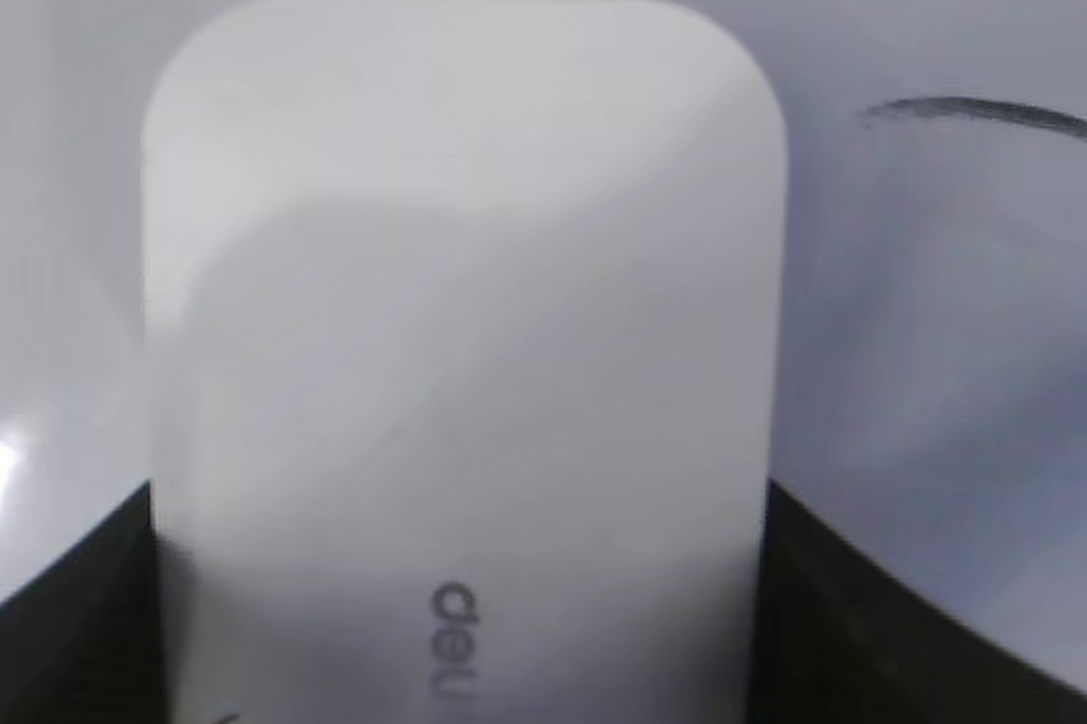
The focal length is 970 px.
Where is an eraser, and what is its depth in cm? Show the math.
Position in the image: (458, 332)
Edges: (154, 409), (770, 409)
Apparent span = 770 − 154 = 616 px
True span ≈ 5.7 cm
Depth = focal length × true span ÷ apparent span = 970 × 5.7 ÷ 616 = 9.0 cm
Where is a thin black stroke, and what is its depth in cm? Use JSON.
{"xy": [977, 115], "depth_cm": 12.8}
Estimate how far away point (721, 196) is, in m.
0.086
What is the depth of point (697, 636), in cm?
9.3
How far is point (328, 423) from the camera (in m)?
0.089
